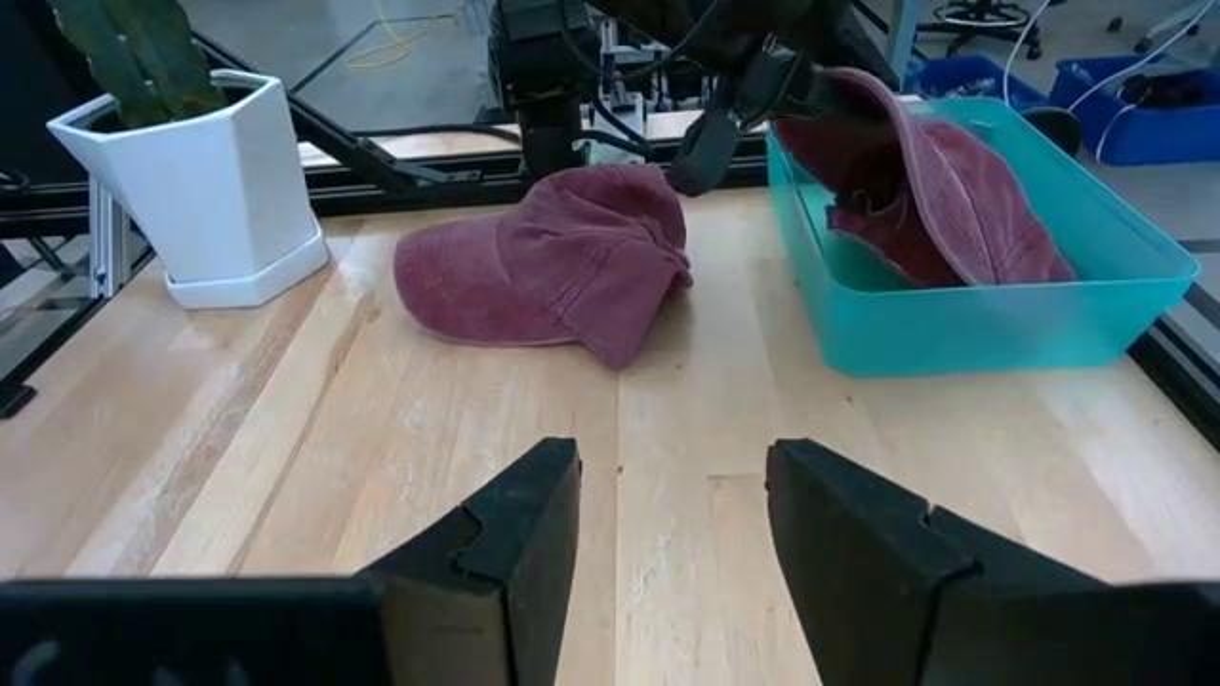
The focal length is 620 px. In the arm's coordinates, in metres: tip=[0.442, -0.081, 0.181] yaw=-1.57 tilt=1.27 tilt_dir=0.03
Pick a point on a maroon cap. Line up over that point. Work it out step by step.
Maroon cap: pixel (935, 191)
Going straight down, the gripper lands: below the image
Error right in the image ≈ 0.156 m
Error up in the image ≈ 0.243 m
Image right, in the arm's axes = (cos(yaw), sin(yaw)) = (cos(-1.57), sin(-1.57)) = (0.001, -1.000)
Image up, in the arm's axes = (-sin(yaw), cos(yaw)) = (1.000, 0.001)
Move = error right × image right + error up × image up = 0.156 × (0.001, -1.000) + 0.243 × (1.000, 0.001) = (0.243, -0.156) m
Target = tip + move = (0.442, -0.081) + (0.243, -0.156) = (0.685, -0.237) m
Length of the move = √(0.243² + (-0.156)²) = 0.289 m
Lined up before the move (within 0.02 m)? 0.289 ≥ 0.02, so no
